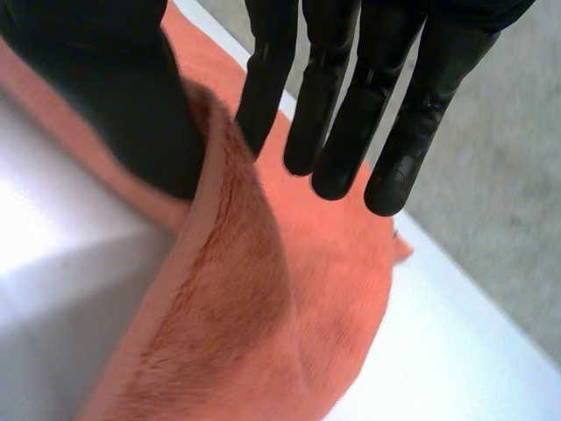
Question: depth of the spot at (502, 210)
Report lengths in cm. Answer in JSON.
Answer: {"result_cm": 51.0}

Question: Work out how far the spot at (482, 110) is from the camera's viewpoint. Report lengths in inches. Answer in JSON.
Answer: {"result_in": 19.7}

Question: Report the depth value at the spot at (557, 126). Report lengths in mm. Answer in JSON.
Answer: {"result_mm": 462}

